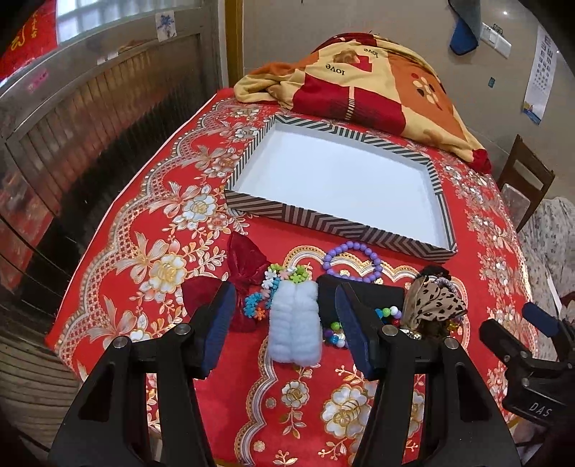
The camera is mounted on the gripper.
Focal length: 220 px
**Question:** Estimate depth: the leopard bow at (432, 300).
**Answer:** about 0.194 metres

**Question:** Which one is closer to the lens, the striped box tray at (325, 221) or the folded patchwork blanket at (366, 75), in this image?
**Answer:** the striped box tray

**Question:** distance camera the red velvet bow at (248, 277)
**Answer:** about 0.229 metres

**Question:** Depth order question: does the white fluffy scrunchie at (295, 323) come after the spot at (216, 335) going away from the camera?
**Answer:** yes

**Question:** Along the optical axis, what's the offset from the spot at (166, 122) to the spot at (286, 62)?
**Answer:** about 0.179 metres

